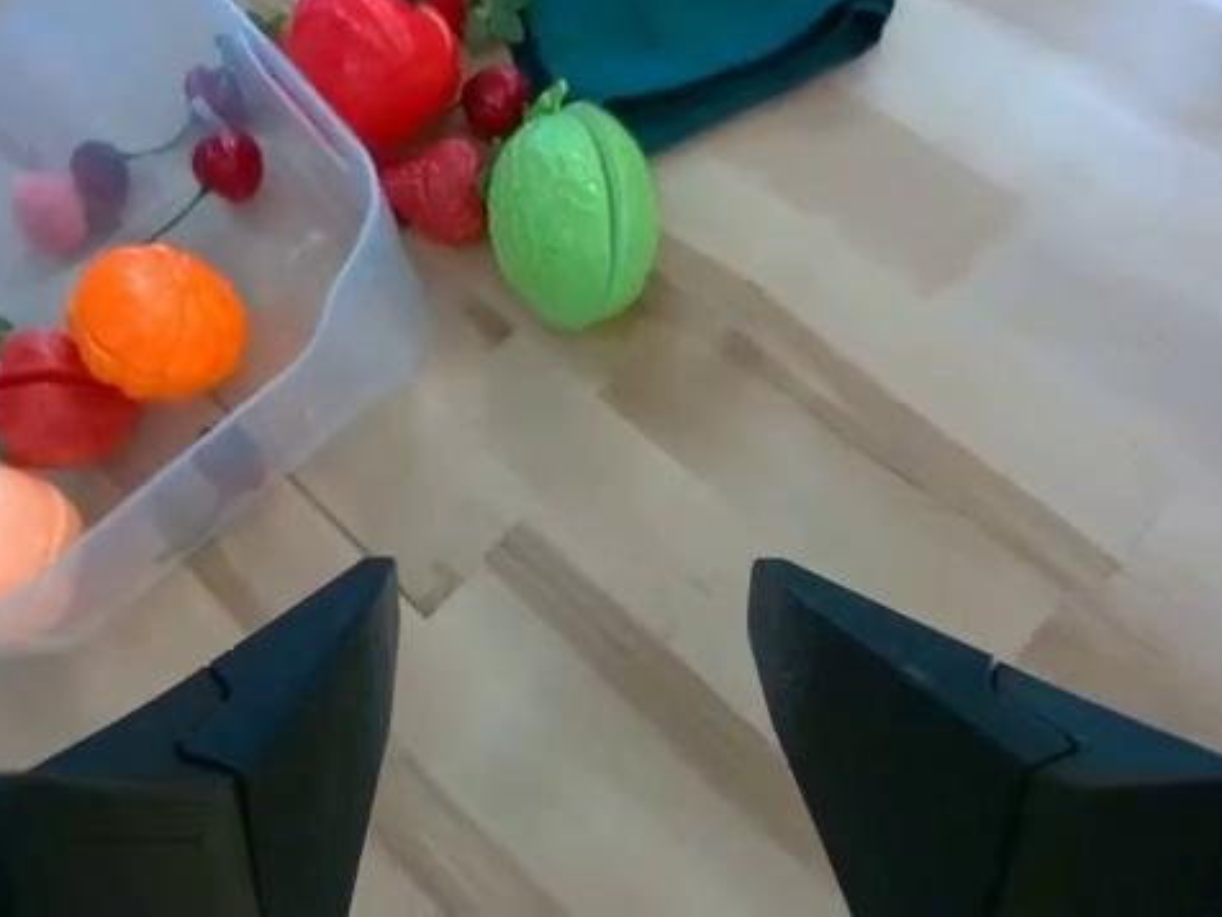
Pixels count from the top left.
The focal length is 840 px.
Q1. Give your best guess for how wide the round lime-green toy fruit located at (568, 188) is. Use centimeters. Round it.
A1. 6 cm

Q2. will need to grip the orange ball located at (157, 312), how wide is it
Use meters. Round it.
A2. 0.05 m

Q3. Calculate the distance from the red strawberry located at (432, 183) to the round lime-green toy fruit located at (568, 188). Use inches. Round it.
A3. 2 in

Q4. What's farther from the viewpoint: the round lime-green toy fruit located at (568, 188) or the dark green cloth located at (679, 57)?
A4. the dark green cloth

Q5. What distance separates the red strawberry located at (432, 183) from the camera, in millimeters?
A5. 265 mm

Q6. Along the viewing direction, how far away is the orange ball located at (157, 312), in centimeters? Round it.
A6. 24 cm

